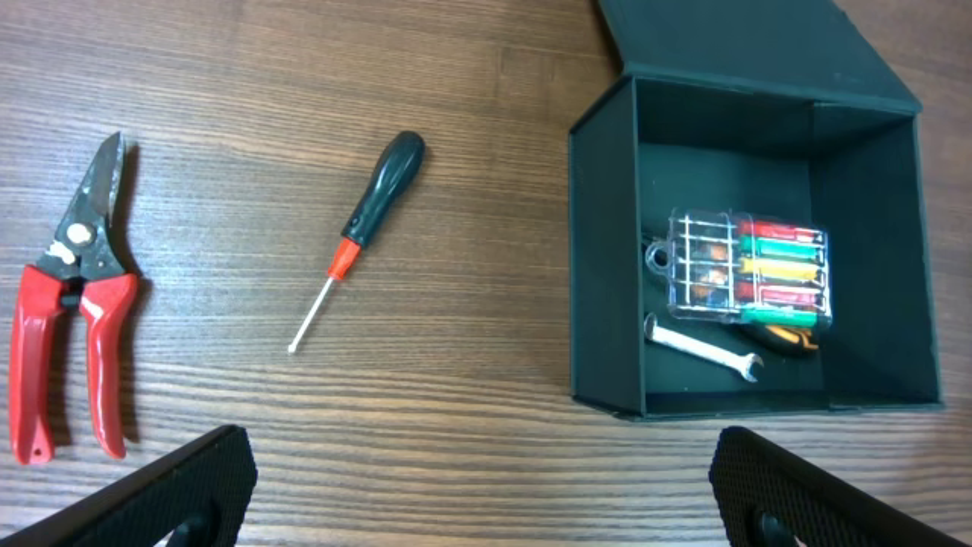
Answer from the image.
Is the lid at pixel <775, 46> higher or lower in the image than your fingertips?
higher

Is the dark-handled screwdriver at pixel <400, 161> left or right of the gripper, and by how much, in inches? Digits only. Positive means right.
-2.0

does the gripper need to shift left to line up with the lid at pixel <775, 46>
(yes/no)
no

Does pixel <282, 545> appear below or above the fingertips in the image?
below

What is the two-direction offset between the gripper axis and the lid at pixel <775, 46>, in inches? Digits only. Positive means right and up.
7.0, 2.6

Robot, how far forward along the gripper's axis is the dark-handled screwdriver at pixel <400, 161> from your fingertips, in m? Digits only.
0.216

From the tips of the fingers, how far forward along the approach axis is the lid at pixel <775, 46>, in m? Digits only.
0.262

